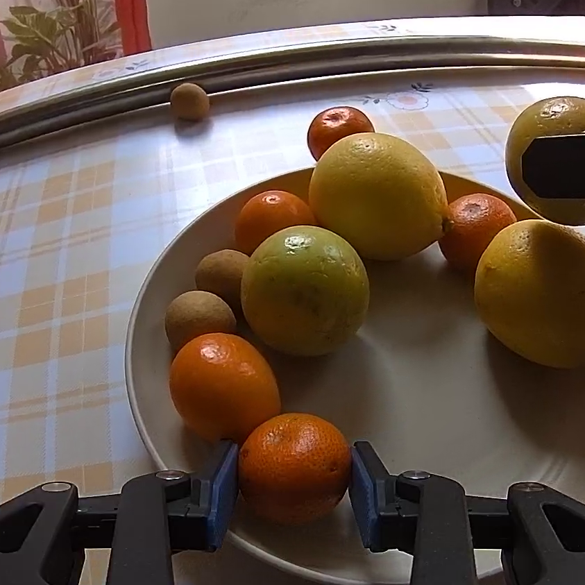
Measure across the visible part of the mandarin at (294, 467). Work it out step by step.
Physical span ≈ 3.1 cm
Edge pixels: (294, 413), (294, 524)
Apparent span = 524 − 413 = 111 px
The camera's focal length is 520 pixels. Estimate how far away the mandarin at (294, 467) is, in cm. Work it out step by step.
Depth = focal length × physical span ÷ apparent span = 520 × 3.1 ÷ 111 = 14.5 cm
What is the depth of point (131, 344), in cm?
18.3
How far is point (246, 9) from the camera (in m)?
1.237
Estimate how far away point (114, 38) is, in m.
0.965
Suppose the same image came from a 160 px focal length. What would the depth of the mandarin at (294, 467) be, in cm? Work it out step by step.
Depth = focal length × physical span ÷ apparent span = 160 × 3.1 ÷ 111 = 4.5 cm
